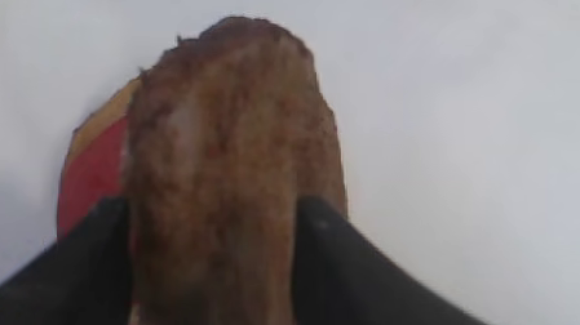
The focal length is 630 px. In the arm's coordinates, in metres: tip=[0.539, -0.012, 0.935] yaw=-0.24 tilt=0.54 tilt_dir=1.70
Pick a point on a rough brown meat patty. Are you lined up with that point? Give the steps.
Rough brown meat patty: at (225, 213)
Going straight down, the gripper lands at: (213, 243)
Gap right in the picture ≈ 0.003 m
Gap up in the picture ≈ 0.006 m
Picture right, in the arm's axes = (cos(yaw), sin(yaw)) = (cos(-0.24), sin(-0.24)) = (0.971, -0.238)
Picture up, in the arm's axes = (-sin(yaw), cos(yaw)) = (0.238, 0.971)
Move = gap right · picture right + gap up · picture up = 0.003 · (0.971, -0.238) + 0.006 · (0.238, 0.971) = (0.004, 0.005) m
New position = tip + move = (0.539, -0.012) + (0.004, 0.005) = (0.543, -0.007) m
Length of the move = √(0.004² + 0.005²) = 0.006 m
Lined up (within 0.02 m)? 0.006 < 0.02, so yes
